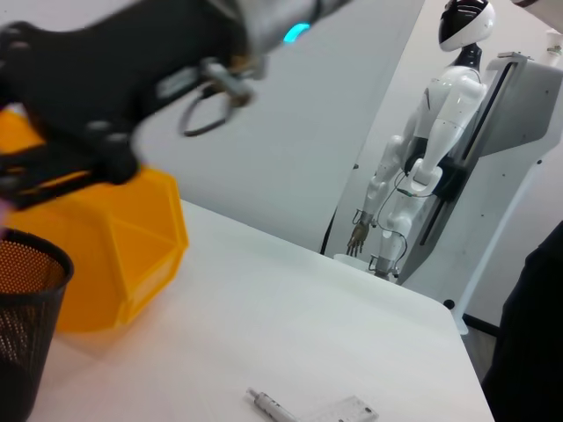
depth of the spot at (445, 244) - 82.3 inches
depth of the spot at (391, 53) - 31.5 inches
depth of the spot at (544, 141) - 75.7 inches
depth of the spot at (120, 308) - 16.1 inches
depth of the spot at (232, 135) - 33.9 inches
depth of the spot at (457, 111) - 72.7 inches
